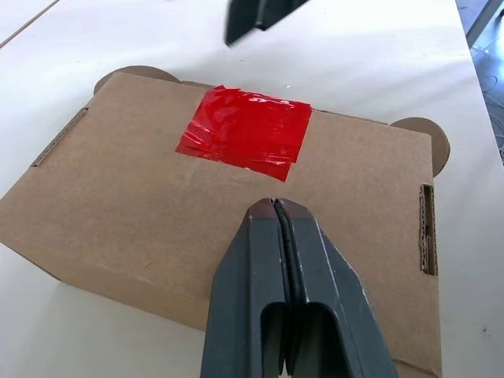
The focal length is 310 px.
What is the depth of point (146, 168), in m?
0.112
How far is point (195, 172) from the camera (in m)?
0.111
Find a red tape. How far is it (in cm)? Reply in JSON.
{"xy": [245, 132], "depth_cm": 11.9}
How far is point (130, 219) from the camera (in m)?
0.099
